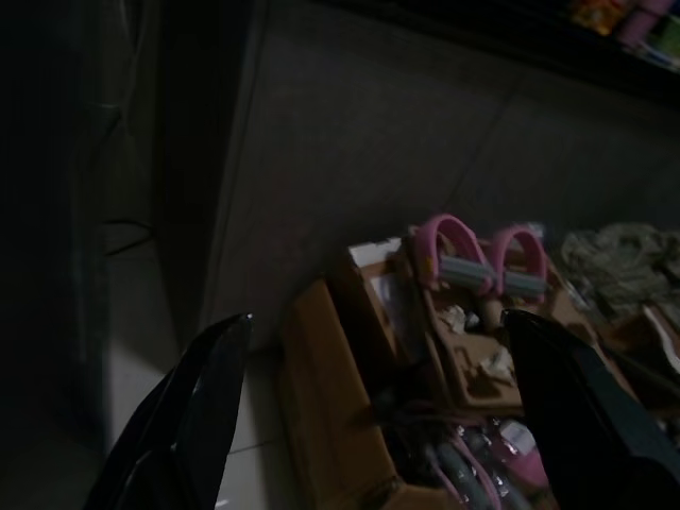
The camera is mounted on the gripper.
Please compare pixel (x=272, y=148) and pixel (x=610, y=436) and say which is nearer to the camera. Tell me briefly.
Pixel (x=610, y=436) sits closer.
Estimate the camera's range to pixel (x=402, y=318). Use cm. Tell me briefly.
It's roughly 68.6cm from the lens.
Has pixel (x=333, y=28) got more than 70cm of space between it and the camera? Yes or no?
no
